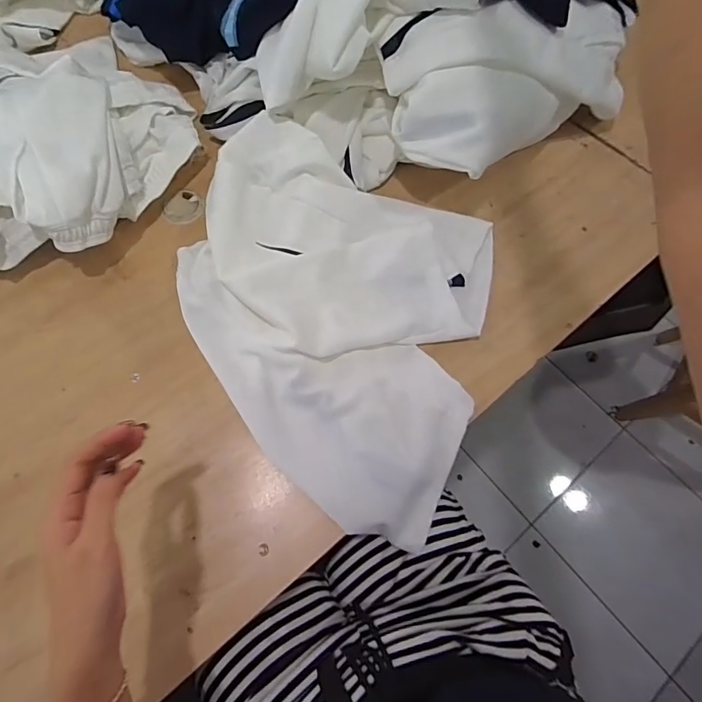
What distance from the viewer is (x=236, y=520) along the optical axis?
0.515 metres

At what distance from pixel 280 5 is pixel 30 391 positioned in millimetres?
595

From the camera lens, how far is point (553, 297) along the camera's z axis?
24.51 inches

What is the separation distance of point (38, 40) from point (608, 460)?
1.702m

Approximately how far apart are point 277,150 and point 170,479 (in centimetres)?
46.0

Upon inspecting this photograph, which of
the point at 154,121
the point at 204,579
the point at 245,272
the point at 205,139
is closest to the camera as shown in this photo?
the point at 204,579

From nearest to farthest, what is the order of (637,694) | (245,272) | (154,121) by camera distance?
(245,272), (154,121), (637,694)

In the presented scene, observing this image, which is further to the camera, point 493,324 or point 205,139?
point 205,139

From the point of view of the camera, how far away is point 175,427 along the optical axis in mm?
535

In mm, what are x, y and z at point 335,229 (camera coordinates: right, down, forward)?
(-24, -170, 609)

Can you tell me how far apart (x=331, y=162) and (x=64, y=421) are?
0.492m

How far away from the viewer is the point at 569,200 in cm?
68.2

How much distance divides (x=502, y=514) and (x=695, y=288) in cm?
116.4

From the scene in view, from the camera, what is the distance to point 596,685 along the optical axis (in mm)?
1129

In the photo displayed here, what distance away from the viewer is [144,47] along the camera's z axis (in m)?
0.724

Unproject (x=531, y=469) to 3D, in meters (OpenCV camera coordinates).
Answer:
(0.486, 0.315, 1.345)

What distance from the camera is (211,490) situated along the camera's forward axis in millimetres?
522

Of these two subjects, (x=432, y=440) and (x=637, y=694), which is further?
(x=637, y=694)

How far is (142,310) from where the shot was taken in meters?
0.587

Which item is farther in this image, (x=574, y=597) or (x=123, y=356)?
(x=574, y=597)

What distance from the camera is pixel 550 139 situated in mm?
733

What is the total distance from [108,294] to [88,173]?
0.164 meters

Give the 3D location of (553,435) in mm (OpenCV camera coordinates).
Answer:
(555, 225, 1359)
